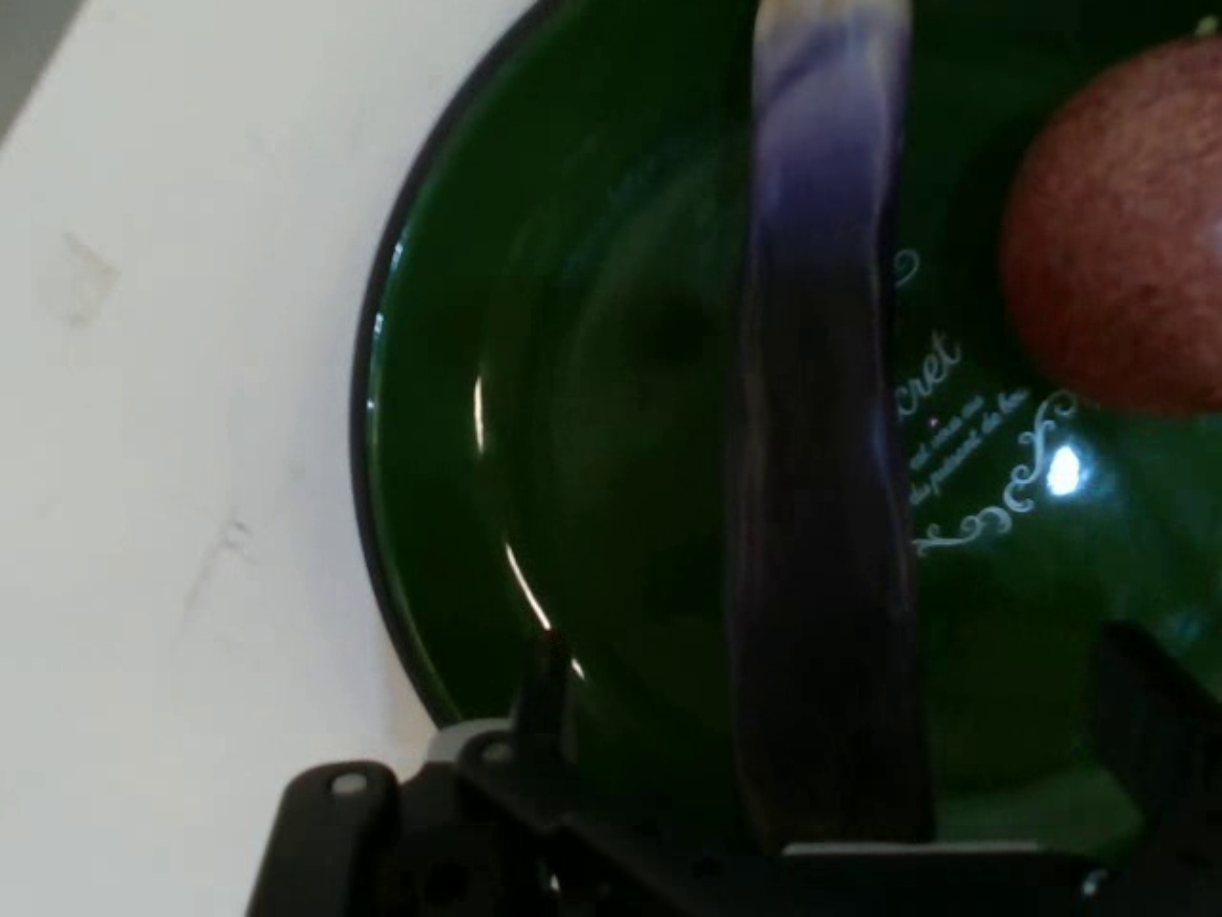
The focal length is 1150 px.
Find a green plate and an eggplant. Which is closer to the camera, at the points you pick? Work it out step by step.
Green plate: at (541, 352), depth ≈ 26.2 cm
Eggplant: at (821, 616), depth ≈ 21.4 cm
Comparison: 21.4 < 26.2
Closer to the camera: eggplant
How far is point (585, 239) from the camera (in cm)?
25.8
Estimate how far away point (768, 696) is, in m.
0.217
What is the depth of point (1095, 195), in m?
0.196
